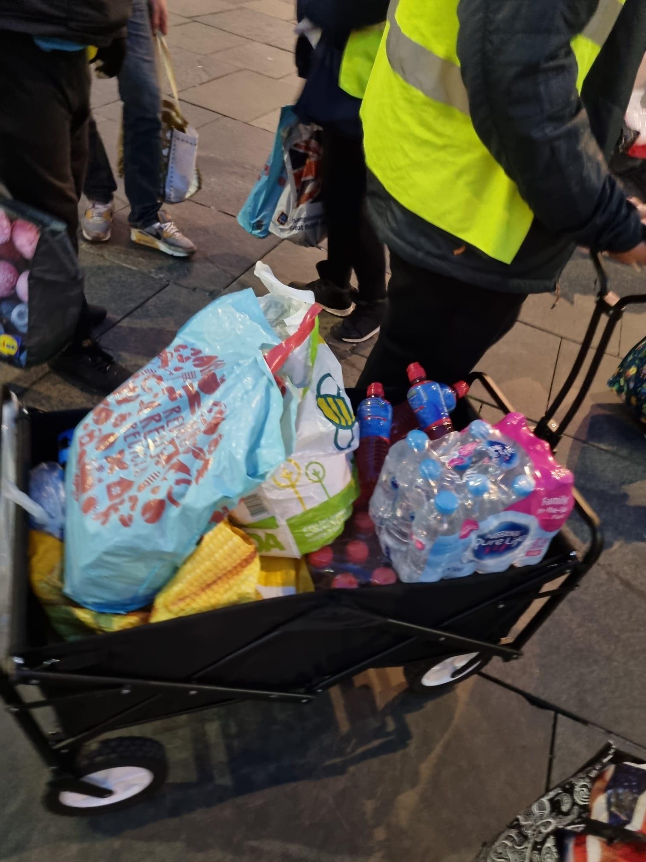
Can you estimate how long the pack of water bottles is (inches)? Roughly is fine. 12
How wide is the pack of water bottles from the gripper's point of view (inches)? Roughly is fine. 9
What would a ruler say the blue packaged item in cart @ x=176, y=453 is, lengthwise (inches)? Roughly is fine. 21
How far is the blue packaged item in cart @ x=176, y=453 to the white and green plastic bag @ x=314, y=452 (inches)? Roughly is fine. 8
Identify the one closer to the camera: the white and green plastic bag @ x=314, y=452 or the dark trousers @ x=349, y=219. white and green plastic bag
